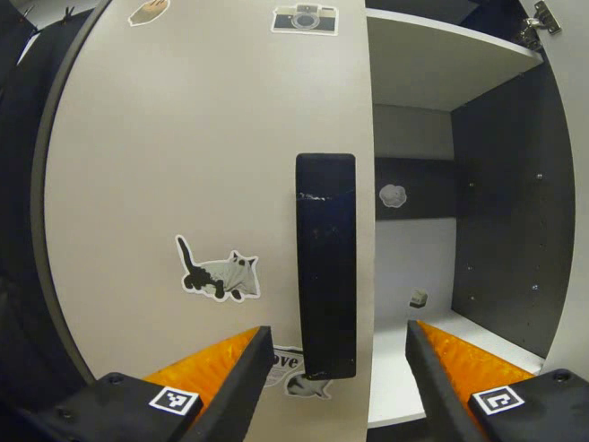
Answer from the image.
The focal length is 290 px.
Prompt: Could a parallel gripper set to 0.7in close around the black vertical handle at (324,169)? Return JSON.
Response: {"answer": false}

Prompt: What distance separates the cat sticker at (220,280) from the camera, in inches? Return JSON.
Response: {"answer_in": 6.5}

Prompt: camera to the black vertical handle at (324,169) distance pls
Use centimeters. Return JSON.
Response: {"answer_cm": 13.8}

